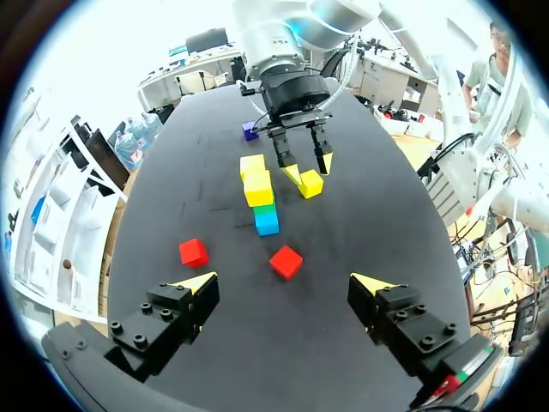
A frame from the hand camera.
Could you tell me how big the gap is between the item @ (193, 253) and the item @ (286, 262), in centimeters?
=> 9 cm
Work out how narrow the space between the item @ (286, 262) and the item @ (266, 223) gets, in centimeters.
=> 3 cm
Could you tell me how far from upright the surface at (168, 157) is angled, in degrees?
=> 90 deg
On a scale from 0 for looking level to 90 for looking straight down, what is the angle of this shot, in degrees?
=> 57 deg
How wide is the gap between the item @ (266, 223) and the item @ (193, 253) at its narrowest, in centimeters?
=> 8 cm
